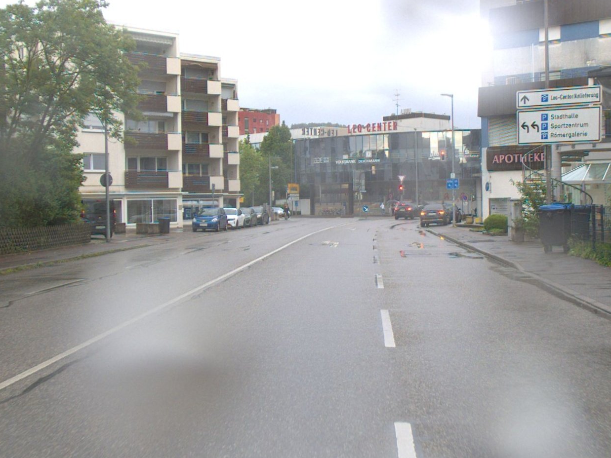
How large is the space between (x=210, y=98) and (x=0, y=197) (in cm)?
4964

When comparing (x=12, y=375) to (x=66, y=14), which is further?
(x=66, y=14)

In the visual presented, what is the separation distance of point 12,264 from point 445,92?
44.8 feet

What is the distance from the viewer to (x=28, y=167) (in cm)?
2994

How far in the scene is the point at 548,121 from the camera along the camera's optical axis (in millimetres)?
22947

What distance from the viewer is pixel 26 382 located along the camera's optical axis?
6.91m

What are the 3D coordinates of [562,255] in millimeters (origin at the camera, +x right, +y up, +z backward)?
(6799, -683, -20845)

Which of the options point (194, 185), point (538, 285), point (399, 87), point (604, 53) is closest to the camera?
point (538, 285)

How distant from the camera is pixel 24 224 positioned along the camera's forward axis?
30265 mm

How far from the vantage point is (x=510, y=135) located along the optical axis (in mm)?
23344

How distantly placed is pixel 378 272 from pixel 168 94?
47618 millimetres

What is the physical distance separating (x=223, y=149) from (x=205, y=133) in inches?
104

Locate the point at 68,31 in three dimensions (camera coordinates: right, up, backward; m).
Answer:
(-7.90, 6.29, -26.72)

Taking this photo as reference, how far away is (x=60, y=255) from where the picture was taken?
1100 inches

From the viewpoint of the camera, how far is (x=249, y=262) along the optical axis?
2101 centimetres

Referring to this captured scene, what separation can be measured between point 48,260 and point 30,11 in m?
8.61

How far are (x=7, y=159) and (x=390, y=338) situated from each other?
2157 centimetres

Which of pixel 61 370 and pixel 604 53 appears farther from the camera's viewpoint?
pixel 604 53

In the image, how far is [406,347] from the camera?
8.58m

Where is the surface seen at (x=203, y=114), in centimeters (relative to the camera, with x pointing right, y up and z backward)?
(-922, 983, -7206)

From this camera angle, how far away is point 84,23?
27.8m

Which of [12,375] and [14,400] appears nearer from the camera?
[14,400]

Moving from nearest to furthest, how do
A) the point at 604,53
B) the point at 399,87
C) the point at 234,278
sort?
the point at 234,278
the point at 399,87
the point at 604,53
